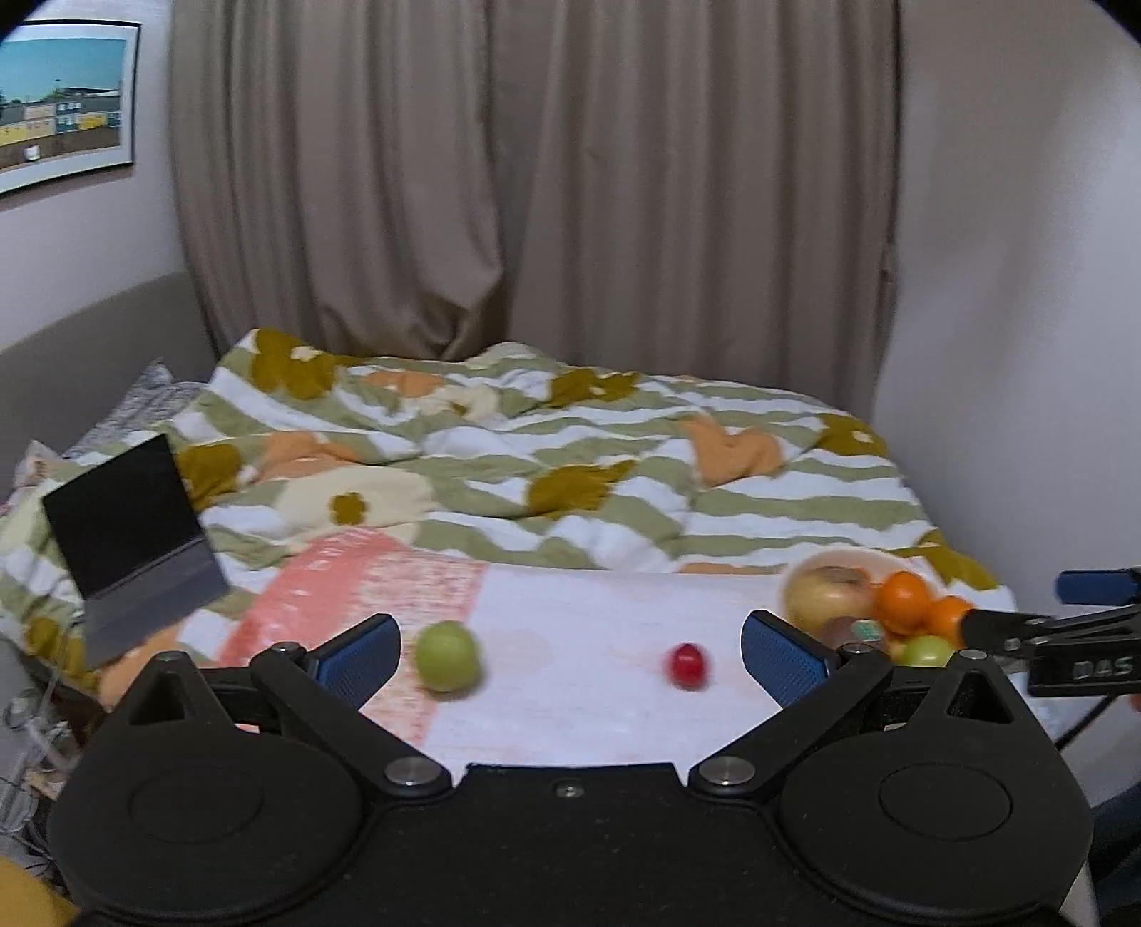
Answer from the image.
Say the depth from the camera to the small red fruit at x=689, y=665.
37.2 centimetres.

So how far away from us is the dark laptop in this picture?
69.9 centimetres.

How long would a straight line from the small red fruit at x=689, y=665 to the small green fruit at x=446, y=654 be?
17.4 centimetres.

